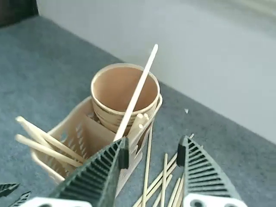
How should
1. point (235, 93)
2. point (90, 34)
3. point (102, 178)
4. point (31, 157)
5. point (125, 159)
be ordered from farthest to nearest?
point (90, 34) → point (235, 93) → point (31, 157) → point (125, 159) → point (102, 178)

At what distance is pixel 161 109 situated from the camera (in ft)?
1.460

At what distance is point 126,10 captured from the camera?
44.0cm

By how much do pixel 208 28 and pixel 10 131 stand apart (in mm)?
413

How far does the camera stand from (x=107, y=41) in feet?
1.744

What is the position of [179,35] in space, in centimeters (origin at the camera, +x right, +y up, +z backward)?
(7.6, 14.2, -40.5)

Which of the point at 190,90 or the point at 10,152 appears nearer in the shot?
the point at 10,152

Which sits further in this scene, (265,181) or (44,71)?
(44,71)

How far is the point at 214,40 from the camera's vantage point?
0.372 meters

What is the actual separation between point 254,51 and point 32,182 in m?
0.430

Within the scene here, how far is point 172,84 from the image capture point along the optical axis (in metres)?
0.494

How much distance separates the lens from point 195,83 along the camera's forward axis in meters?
0.454

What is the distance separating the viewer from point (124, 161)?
12.1 centimetres

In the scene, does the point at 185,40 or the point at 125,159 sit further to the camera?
the point at 185,40

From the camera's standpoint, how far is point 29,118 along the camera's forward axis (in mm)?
379

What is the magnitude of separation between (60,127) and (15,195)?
170 mm

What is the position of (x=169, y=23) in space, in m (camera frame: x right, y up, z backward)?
(0.054, 0.165, -0.403)

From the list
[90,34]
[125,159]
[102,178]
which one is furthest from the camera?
[90,34]

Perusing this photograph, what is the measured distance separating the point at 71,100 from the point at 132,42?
0.205 m

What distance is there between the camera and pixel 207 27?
0.364 m

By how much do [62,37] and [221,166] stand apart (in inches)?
21.30

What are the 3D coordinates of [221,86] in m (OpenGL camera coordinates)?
(0.169, 0.038, -0.423)
